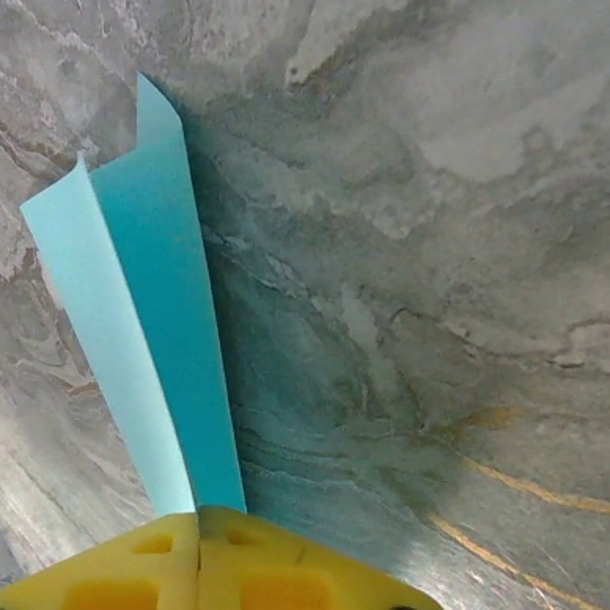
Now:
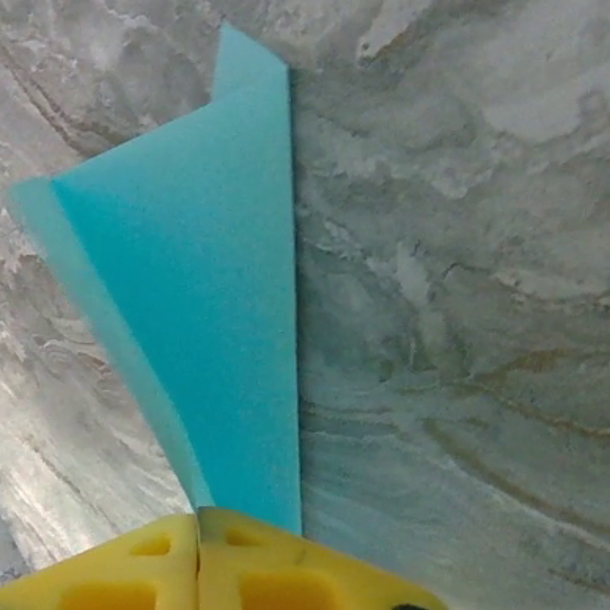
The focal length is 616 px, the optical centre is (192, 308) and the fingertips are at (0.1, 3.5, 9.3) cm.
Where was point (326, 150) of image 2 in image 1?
[262, 180]
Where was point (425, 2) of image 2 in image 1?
[352, 23]
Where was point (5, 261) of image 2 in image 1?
out of view
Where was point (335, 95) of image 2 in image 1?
[267, 122]
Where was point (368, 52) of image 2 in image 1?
[297, 77]
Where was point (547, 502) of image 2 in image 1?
[511, 565]
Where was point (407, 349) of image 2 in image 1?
[360, 395]
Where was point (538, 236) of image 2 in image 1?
[486, 285]
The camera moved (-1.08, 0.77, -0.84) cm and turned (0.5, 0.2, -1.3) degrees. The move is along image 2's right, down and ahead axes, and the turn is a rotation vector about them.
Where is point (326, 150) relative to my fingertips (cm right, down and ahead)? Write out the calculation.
In image 1: (262, 180)
Lens distortion: small
Corrected for the turn = (262, 180) rotated by (-0.5, -0.2, 1.3) degrees = (263, 187)
Shift in x = 263 - 326 = -63 px
Pixels from centre = 263 - 192 = 71 px
Depth = (focal length * move right - pixels from centre * move ahead) / shift = (616 * (-1.08) - 71 * (-0.84)) / (-63) = (-665.28 - (-59.64)) / (-63) = -605.64 / (-63) = 9.6 cm
Right of the camera = (x - centre x) * depth / focal length = (326 - 192) * 9.6 / 616 = 2.1 cm
Down from the camera = (y - centre y) * depth / focal length = (150 - 308) * 9.6 / 616 = -2.5 cm
Offset = (right, down, depth) - fingertips = (2.1, -2.5, 9.6) - (0.1, 3.5, 9.3) = (2.0, -6.0, 0.3) cm
Is that point where the fingertips would close? no
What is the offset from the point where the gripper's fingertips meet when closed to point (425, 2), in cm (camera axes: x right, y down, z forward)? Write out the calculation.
In image 1: (352, 23)
Lens distortion: small
Corrected for the turn = (352, 23) rotated by (-0.5, -0.2, 1.3) degrees = (355, 33)
Shift in x = 355 - 425 = -70 px
Pixels from centre = 355 - 192 = 163 px
Depth = (focal length * move right - pixels from centre * move ahead) / shift = (616 * (-1.08) - 163 * (-0.84)) / (-70) = (-665.28 - (-136.92)) / (-70) = -528.36 / (-70) = 7.5 cm
Right of the camera = (x - centre x) * depth / focal length = (425 - 192) * 7.5 / 616 = 2.8 cm
Down from the camera = (y - centre y) * depth / focal length = (2 - 308) * 7.5 / 616 = -3.7 cm
Offset = (right, down, depth) - fingertips = (2.8, -3.7, 7.5) - (0.1, 3.5, 9.3) = (2.7, -7.2, -1.8) cm
Is that point where the fingertips would close? no
